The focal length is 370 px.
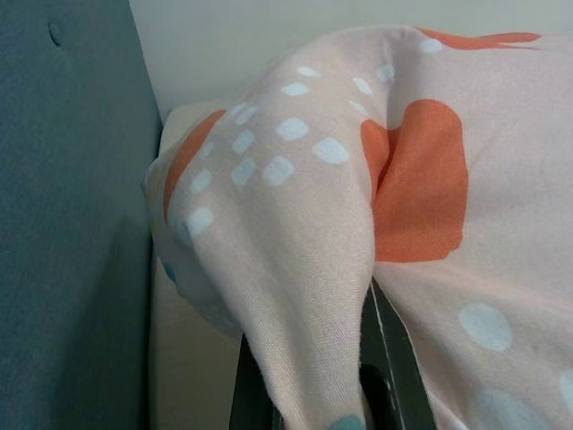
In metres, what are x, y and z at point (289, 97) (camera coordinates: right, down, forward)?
(0.000, -0.032, 0.103)

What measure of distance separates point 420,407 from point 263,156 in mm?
59

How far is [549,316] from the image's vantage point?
7.7cm

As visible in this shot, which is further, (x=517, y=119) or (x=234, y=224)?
(x=517, y=119)

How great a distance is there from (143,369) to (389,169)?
16.17 inches

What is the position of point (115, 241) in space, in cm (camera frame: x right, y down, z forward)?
(-18.0, 3.1, 37.9)

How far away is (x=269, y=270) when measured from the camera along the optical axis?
6.9 cm

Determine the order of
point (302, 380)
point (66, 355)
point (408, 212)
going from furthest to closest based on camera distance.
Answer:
point (66, 355) → point (408, 212) → point (302, 380)

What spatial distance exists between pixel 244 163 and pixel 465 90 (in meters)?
0.07

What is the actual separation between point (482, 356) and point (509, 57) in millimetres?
99

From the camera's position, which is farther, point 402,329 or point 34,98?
point 34,98

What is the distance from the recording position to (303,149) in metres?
0.08

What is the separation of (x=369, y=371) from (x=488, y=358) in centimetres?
2.8

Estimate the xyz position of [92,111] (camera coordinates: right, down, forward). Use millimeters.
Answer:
(-197, -101, 368)

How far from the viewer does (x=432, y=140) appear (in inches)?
4.18

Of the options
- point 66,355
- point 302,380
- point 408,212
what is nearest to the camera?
point 302,380

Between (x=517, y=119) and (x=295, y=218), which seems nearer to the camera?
(x=295, y=218)

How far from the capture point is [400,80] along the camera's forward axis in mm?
123

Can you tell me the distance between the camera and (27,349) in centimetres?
21.8

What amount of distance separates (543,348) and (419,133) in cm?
6.2

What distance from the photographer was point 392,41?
133 mm

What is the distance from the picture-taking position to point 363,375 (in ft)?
0.22

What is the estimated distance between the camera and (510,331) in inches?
3.00
